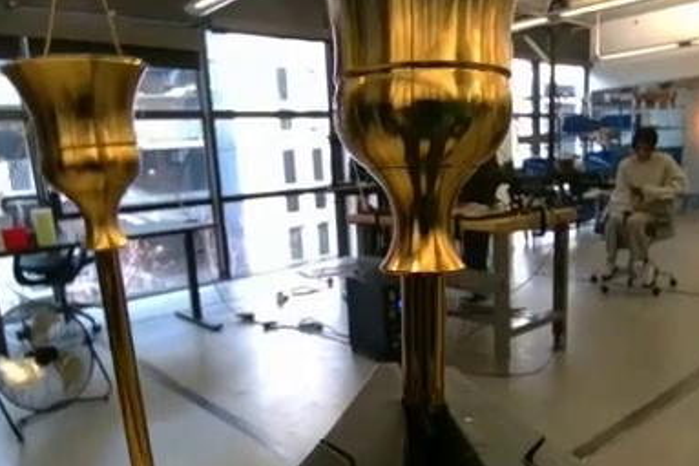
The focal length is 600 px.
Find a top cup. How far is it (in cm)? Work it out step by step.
Position in the image: (420, 136)
Edge pixels: (334, 123), (510, 123)
Apparent size = 510 - 334 = 176 px
Actual size ≈ 2.5 cm
Distance from the camera = focal length × actual size / apparent size = 600 × 2.5 / 176 = 8.5 cm
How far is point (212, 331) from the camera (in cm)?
430.6
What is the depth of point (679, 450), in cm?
233.8
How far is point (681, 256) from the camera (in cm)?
510.0
